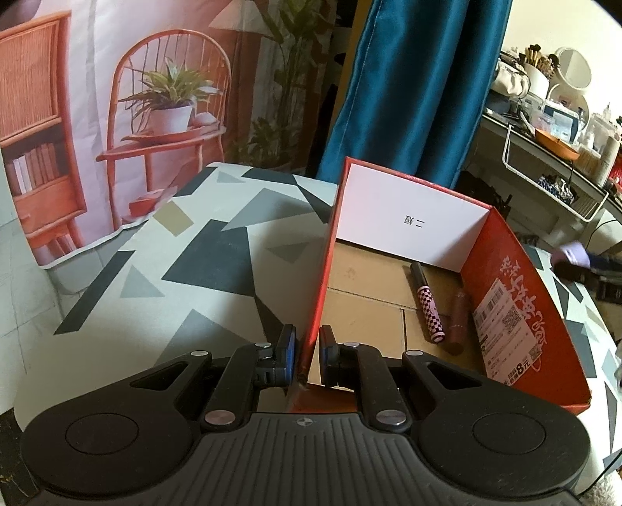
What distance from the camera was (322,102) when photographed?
1.197m

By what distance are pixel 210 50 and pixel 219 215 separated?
691 mm

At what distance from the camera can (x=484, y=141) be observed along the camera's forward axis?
3.885 ft

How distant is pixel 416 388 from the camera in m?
0.077

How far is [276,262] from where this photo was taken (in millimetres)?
352

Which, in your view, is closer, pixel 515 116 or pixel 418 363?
pixel 418 363

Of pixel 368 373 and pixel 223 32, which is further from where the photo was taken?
pixel 223 32

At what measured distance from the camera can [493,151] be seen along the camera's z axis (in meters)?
1.169

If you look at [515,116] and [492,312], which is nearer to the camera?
[492,312]

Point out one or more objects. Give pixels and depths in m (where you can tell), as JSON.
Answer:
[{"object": "wire basket", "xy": [552, 182]}, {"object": "pink checked pen", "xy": [427, 307], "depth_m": 0.302}, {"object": "brown tube", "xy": [458, 325], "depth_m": 0.293}, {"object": "red cardboard box", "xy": [537, 307], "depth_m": 0.212}, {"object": "lilac case", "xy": [571, 253]}, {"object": "table", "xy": [186, 273], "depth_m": 0.309}]

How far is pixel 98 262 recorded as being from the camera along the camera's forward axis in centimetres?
79.1

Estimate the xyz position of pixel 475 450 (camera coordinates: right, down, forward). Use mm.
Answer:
(34, 39, 44)

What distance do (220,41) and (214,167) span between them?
1.804ft

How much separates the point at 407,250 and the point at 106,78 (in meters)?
0.828

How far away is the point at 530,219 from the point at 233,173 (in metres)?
1.336

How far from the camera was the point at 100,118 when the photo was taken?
22.52 inches

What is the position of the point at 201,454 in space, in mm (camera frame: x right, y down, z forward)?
(-22, 39, 47)

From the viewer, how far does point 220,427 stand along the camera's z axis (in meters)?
0.056
